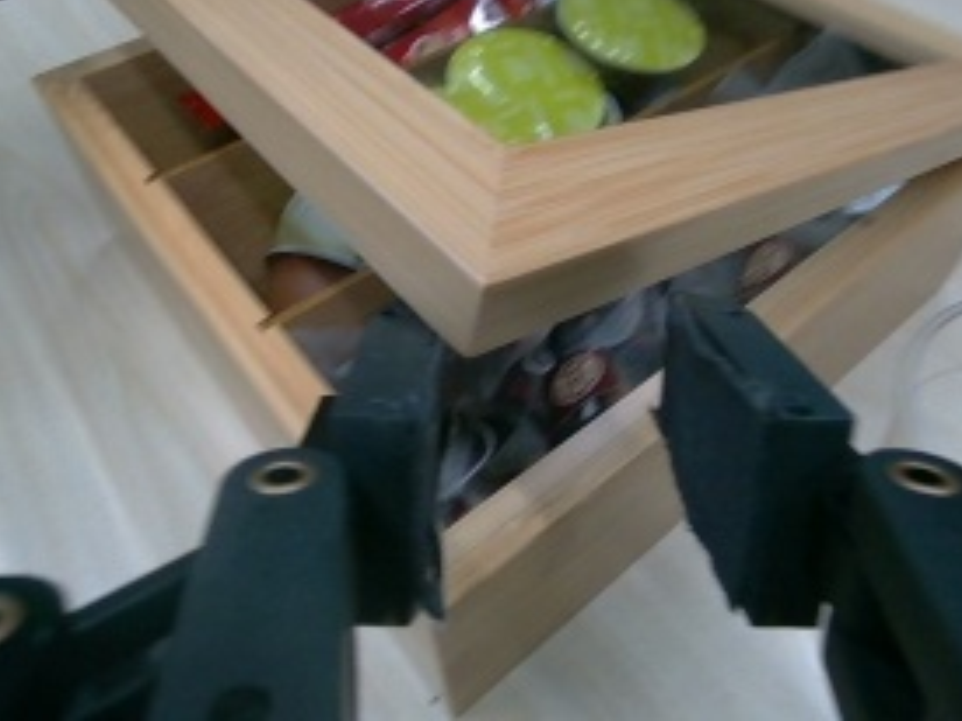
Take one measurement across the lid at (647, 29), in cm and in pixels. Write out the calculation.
True span ≈ 5.3 cm
Opposite edges: (558, 0), (701, 48)
Apparent span = √((701 − 558)² + (48 − 0)²) = 151 px
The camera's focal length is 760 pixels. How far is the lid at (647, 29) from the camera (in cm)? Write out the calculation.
Depth = focal length × true span ÷ apparent span = 760 × 5.3 ÷ 151 = 26.7 cm
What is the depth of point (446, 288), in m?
0.089
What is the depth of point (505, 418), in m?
0.192
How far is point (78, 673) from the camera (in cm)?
6.0
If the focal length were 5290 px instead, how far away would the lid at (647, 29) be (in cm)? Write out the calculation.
Depth = focal length × true span ÷ apparent span = 5290 × 5.3 ÷ 151 = 185.7 cm
